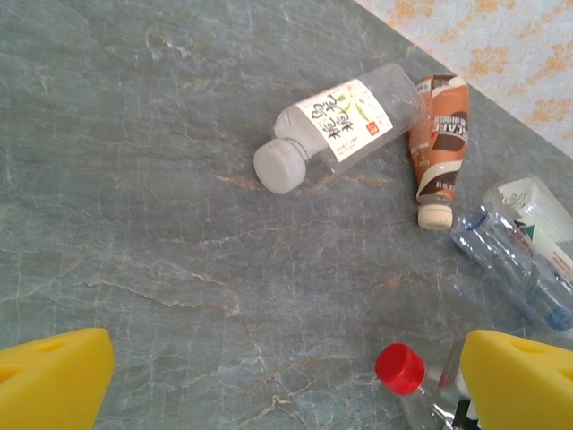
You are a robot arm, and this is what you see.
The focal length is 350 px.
Question: Let me know the depth of the red cap at (400, 369). (Unit: millimetres) Format: JSON
Answer: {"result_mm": 246}

Question: camera to the cream cap at (435, 217) distance pls
(Unit: millimetres) Format: JSON
Answer: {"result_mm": 344}

Question: Is point (431, 124) less than 280 mm out from the lens? Format: JSON
Answer: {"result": false}

Question: How far away from the viewer does point (157, 140) sit in millimetres? Format: JSON
Answer: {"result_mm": 262}

Question: In this picture, how far from the camera is point (28, 360) in millimetres? Format: JSON
Answer: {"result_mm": 72}

Question: what is distance between the red cap at (400, 369) and the cream cap at (435, 217)
(Unit: millimetres) Format: JSON
Answer: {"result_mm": 160}

Question: For this photo, is point (276, 67) or point (218, 110) closer to the camera? Format: JSON
Answer: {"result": "point (218, 110)"}

Question: Say which is nearer to the lens: point (459, 43) or point (108, 309). Format: JSON
Answer: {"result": "point (108, 309)"}

